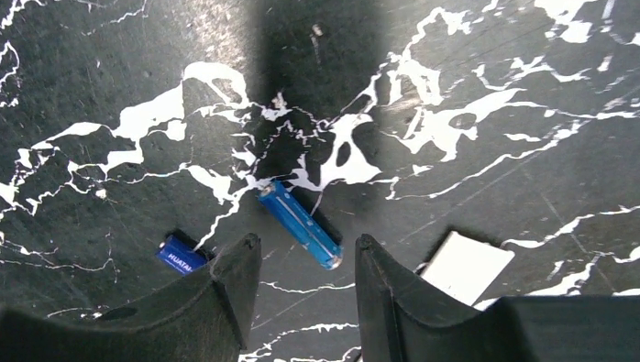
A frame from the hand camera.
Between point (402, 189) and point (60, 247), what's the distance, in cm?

~14.5 centimeters

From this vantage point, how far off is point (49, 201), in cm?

~15.6 centimeters

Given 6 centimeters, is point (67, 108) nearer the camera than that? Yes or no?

No

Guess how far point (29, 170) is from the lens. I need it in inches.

~5.9 inches

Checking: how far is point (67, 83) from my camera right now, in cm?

~13.2 centimeters

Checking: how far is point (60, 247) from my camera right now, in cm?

~16.8 centimeters

